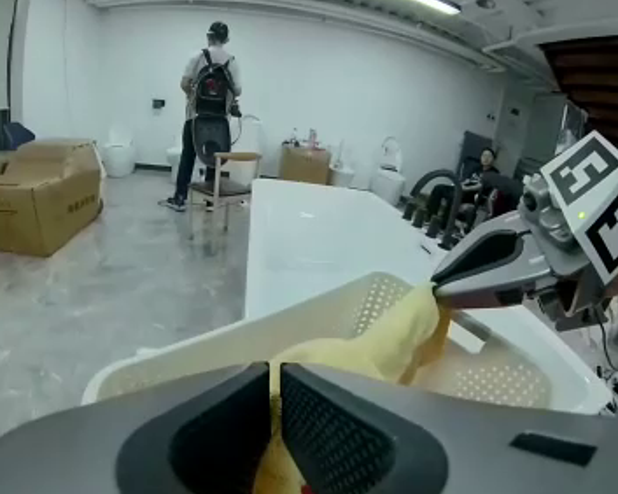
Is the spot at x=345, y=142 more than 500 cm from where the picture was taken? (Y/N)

N

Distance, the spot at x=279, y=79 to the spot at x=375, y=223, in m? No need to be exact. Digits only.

3.36

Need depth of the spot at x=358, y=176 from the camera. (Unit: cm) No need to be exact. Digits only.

438

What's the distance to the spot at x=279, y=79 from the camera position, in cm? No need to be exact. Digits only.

348

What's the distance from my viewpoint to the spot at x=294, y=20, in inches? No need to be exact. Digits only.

122

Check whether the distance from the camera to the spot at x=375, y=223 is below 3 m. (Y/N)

Y

